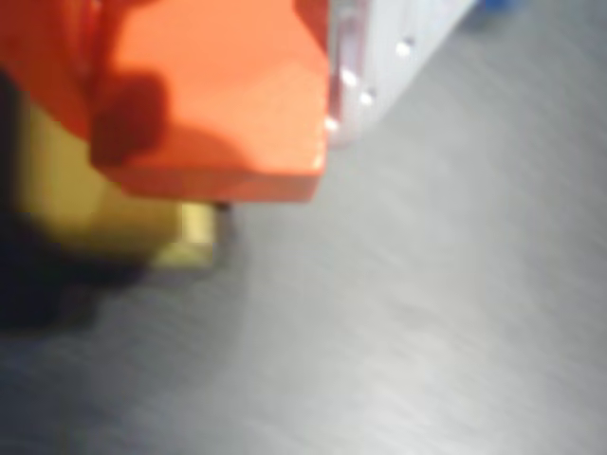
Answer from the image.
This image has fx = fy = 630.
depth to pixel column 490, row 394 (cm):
15.9
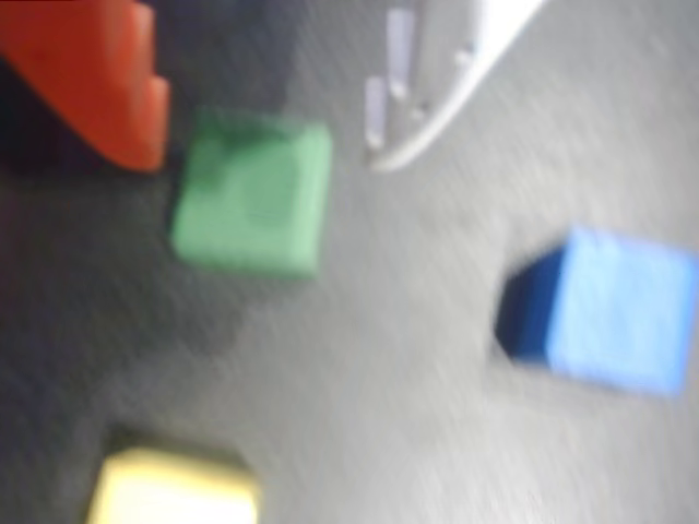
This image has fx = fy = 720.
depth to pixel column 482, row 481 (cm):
12.6
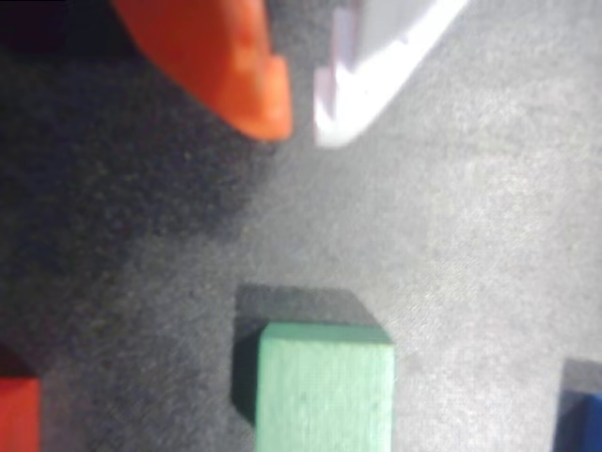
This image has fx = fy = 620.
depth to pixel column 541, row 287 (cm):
16.4
